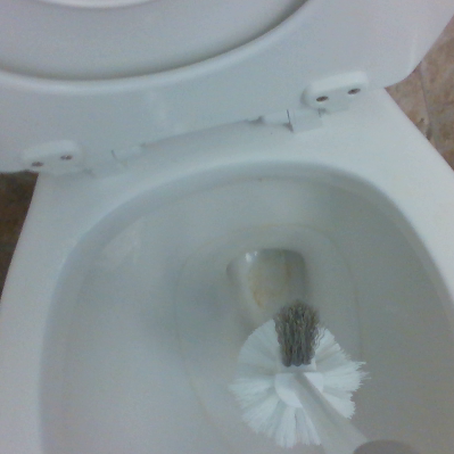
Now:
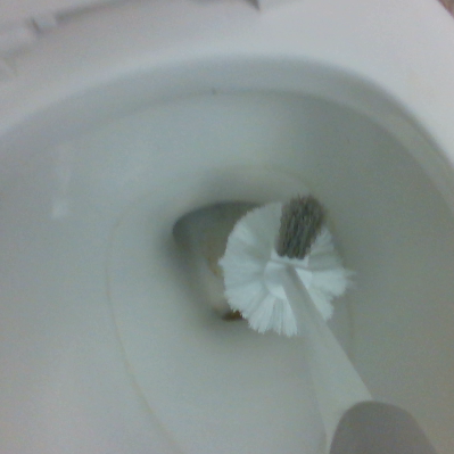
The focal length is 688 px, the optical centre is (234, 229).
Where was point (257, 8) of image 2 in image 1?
[292, 131]
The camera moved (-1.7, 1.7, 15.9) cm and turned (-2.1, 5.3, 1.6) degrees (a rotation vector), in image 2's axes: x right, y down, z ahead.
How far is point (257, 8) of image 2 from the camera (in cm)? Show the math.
Same point in image 1: (292, 131)
Lens distortion: small
With the camera's turn undone = (292, 131) rotated by (2.1, -5.3, -1.6) degrees = (225, 105)
Shift in y = 105 - 8 = 97 px
Pixels from centre = 105 - 229 = -124 px
Depth = (focal length · move down - pixels from centre · move ahead) / shift = (688 · 1.7 - (-124) · 15.9) / 97 = (1169.6 - (-1971.6)) / 97 = 3141.2 / 97 = 32.4 cm
